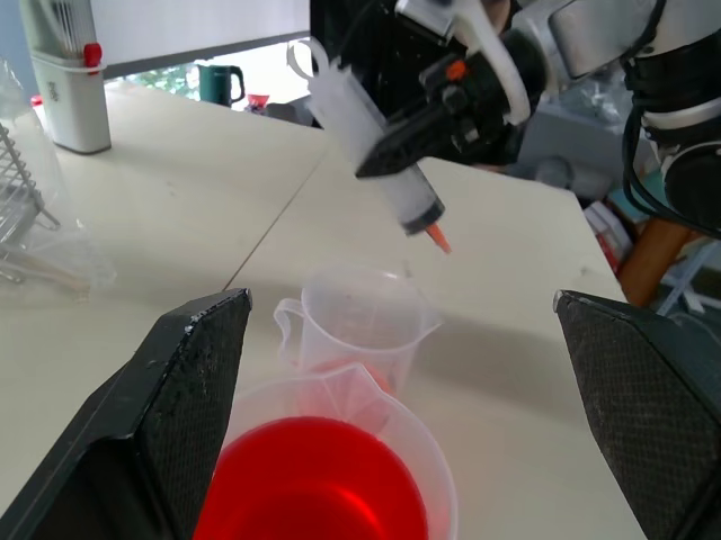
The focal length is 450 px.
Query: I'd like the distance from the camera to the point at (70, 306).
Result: 31.3 cm.
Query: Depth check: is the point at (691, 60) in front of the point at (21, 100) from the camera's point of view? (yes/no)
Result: Yes.
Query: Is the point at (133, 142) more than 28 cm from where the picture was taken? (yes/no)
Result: Yes.
